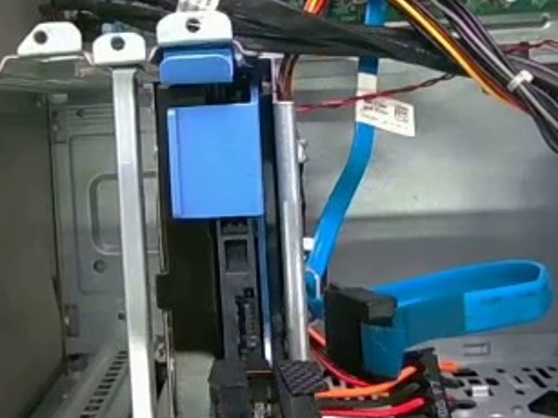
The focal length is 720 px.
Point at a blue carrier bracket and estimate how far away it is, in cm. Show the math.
Pixel: (375, 324)
Opposite edges: (326, 336), (550, 302)
Span in pixels = sqrt((550 - 326)^2 + (336 - 302)^2) = 227 px
Physical span ≈ 6.0 cm
Depth = focal length * physical span / span in pixels = 720 * 6.0 / 227 = 19.0 cm
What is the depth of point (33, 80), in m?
0.20
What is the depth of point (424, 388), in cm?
17.7
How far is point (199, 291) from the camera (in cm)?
17.4
